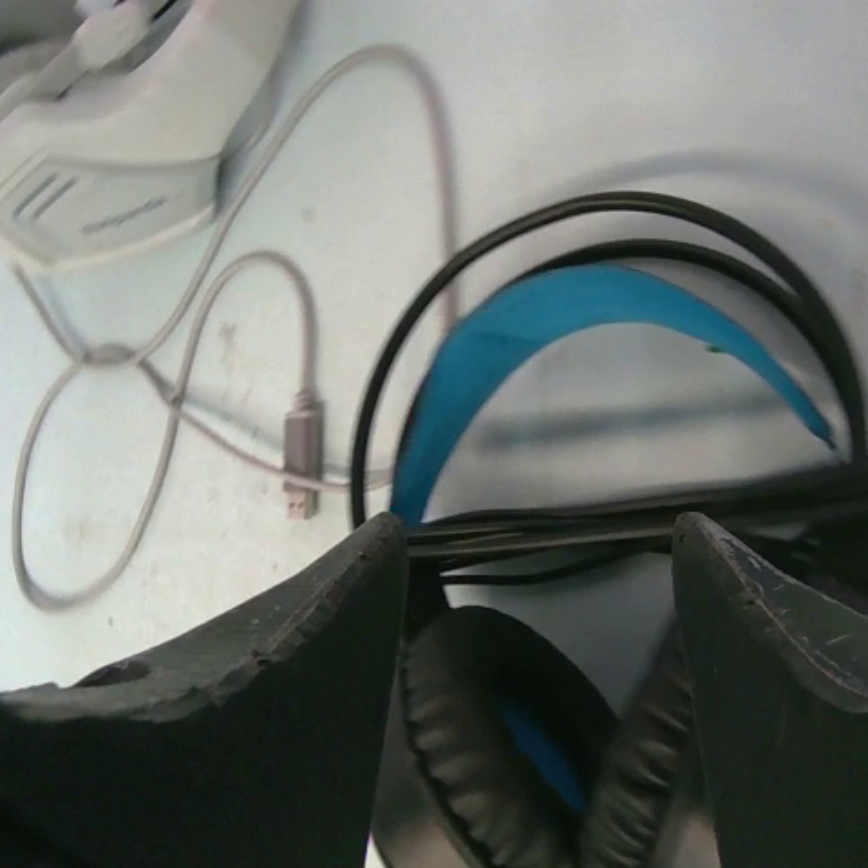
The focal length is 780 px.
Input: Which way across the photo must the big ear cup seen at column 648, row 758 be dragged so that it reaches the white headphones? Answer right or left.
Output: left
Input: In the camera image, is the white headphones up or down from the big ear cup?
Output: up
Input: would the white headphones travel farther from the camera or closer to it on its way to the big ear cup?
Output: closer
